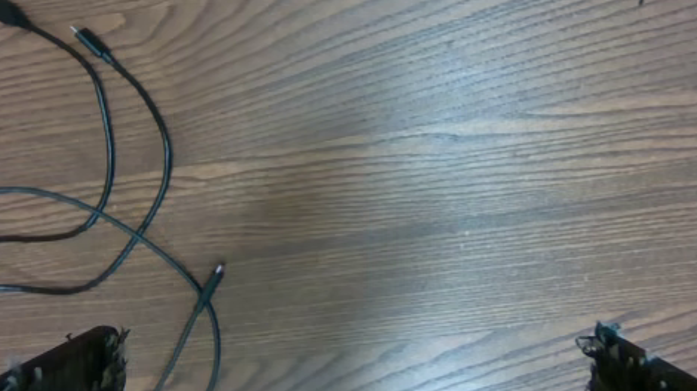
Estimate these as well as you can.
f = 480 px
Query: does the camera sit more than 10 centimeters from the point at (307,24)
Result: Yes
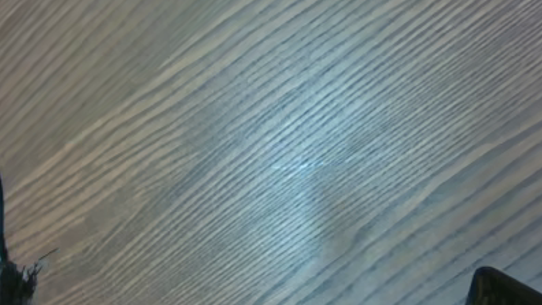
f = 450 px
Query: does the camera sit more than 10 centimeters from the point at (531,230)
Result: Yes
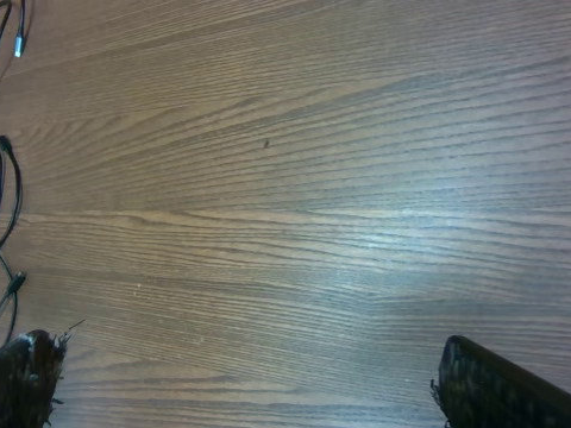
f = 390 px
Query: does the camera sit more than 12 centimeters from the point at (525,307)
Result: Yes
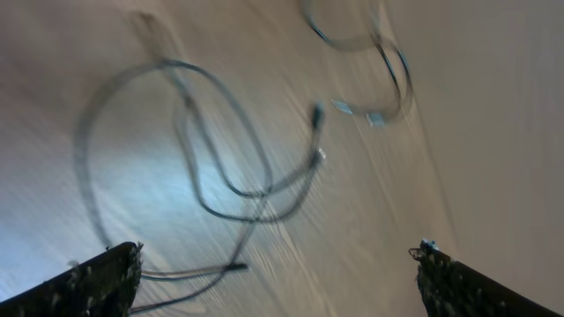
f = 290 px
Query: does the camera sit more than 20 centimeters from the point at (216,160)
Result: Yes
